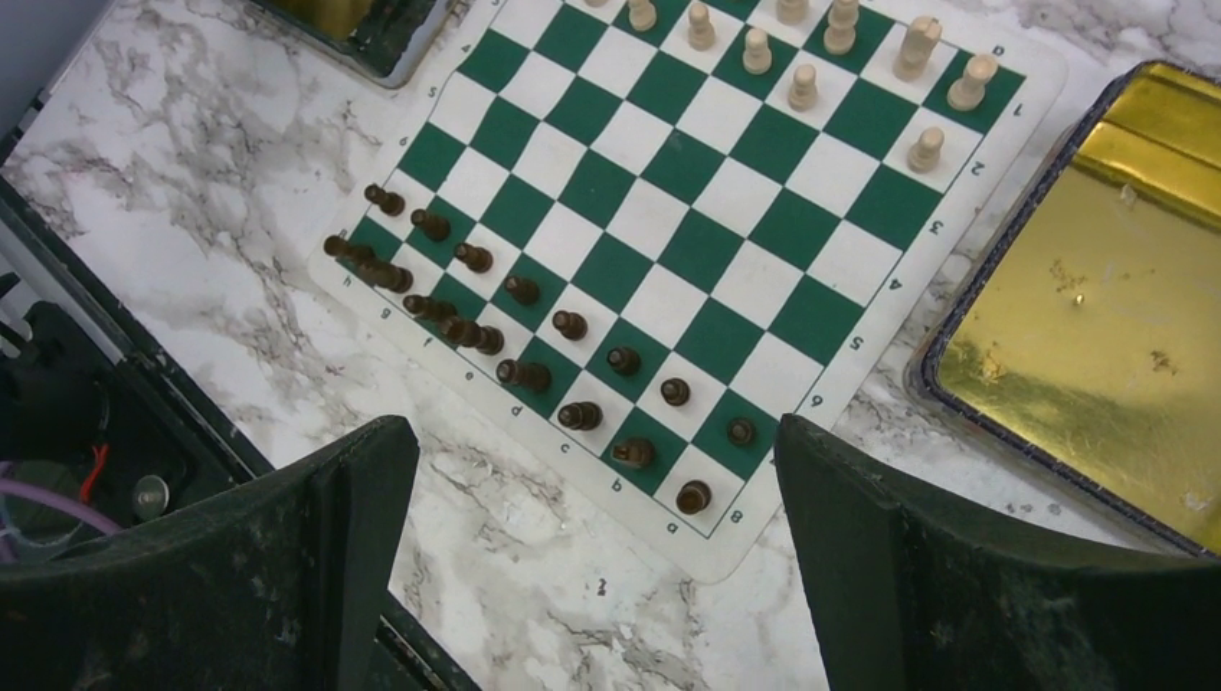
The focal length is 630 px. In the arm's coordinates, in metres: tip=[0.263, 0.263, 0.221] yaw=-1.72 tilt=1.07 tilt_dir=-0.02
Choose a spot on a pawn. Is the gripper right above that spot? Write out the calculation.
Pawn: pixel (926, 150)
Going straight down, the gripper lands at: (692, 448)
Gap right in the picture ~ 0.126 m
Gap up in the picture ~ 0.146 m
Picture right, in the arm's axes = (cos(yaw), sin(yaw)) = (cos(-1.72), sin(-1.72)) = (-0.149, -0.989)
Picture up, in the arm's axes = (-sin(yaw), cos(yaw)) = (0.989, -0.149)
Move = gap right * picture right + gap up * picture up = 0.126 * (-0.149, -0.989) + 0.146 * (0.989, -0.149) = (0.126, -0.146) m
New position = tip + move = (0.263, 0.263) + (0.126, -0.146) = (0.389, 0.117) m
Length of the move = sqrt(0.126**2 + (-0.146)**2) = 0.193 m
Lined up (within 0.02 m)? 0.193 >= 0.02, so no
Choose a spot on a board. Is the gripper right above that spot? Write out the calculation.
Board: pixel (714, 219)
Going straight down, the gripper lands at: (692, 448)
Gap right in the picture ~ 0.017 m
Gap up in the picture ~ 0.128 m
Picture right, in the arm's axes = (cos(yaw), sin(yaw)) = (cos(-1.72), sin(-1.72)) = (-0.149, -0.989)
Picture up, in the arm's axes = (-sin(yaw), cos(yaw)) = (0.989, -0.149)
Move = gap right * picture right + gap up * picture up = 0.017 * (-0.149, -0.989) + 0.128 * (0.989, -0.149) = (0.124, -0.036) m
New position = tip + move = (0.263, 0.263) + (0.124, -0.036) = (0.387, 0.227) m
Length of the move = sqrt(0.124**2 + (-0.036)**2) = 0.129 m
Lined up (within 0.02 m)? 0.129 >= 0.02, so no
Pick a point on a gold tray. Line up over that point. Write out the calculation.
Gold tray: pixel (1070, 356)
Going straight down, the gripper lands at: (692, 448)
Gap right in the picture ~ 0.186 m
Gap up in the picture ~ 0.042 m
Picture right, in the arm's axes = (cos(yaw), sin(yaw)) = (cos(-1.72), sin(-1.72)) = (-0.149, -0.989)
Picture up, in the arm's axes = (-sin(yaw), cos(yaw)) = (0.989, -0.149)
Move = gap right * picture right + gap up * picture up = 0.186 * (-0.149, -0.989) + 0.042 * (0.989, -0.149) = (0.014, -0.190) m
New position = tip + move = (0.263, 0.263) + (0.014, -0.190) = (0.277, 0.073) m
Length of the move = sqrt(0.014**2 + (-0.190)**2) = 0.191 m
Lined up before the move (within 0.02 m)? 0.191 >= 0.02, so no
